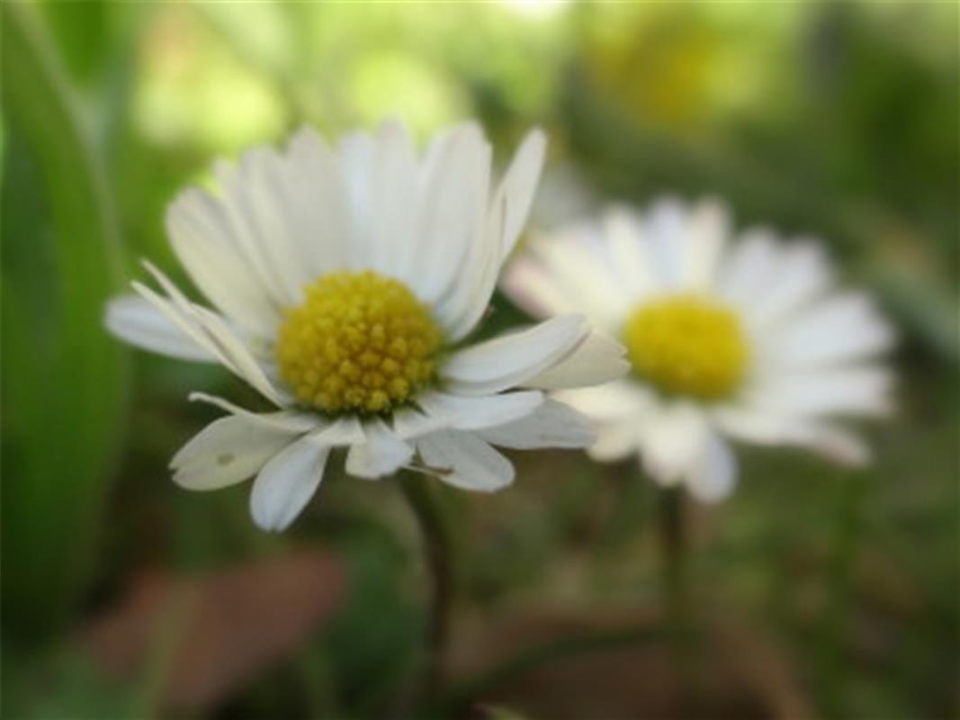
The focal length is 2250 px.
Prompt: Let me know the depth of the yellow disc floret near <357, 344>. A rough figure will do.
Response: 98 mm.

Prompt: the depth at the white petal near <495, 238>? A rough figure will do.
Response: 92 mm.

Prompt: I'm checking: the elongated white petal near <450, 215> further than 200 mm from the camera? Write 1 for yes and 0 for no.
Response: 0

